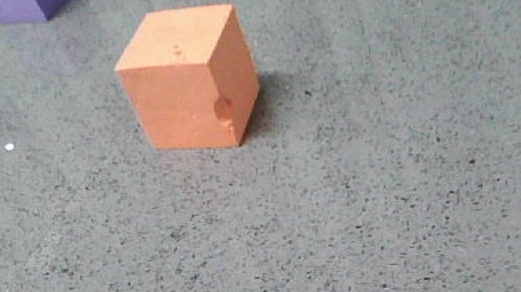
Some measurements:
Check whether the width of the orange cube at column 185, row 70 is under 4cm.
=> No.
